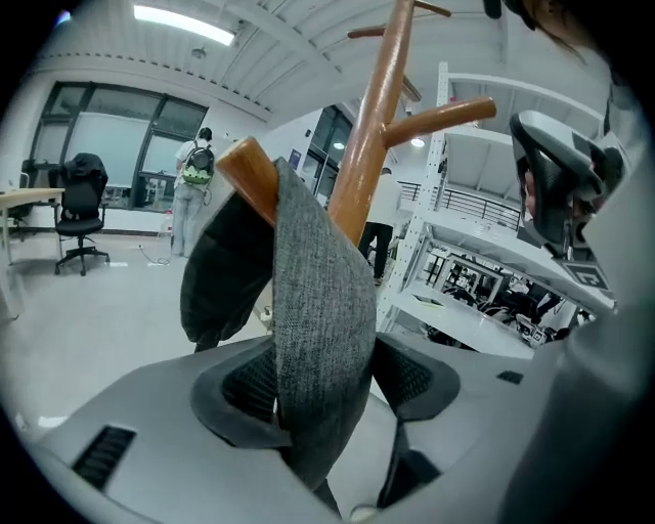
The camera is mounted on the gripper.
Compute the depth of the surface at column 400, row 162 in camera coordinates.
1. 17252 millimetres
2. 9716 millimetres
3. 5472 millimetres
3
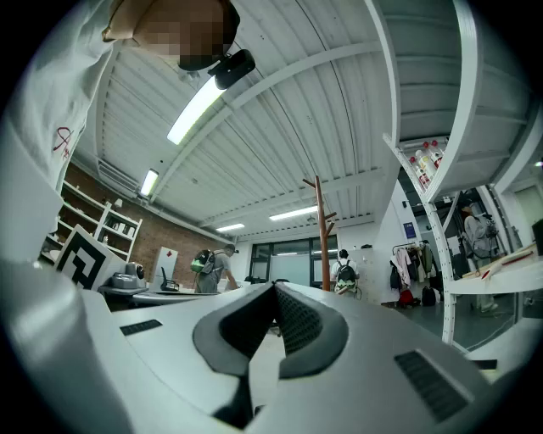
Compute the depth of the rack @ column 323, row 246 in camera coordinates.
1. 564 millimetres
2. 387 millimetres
1
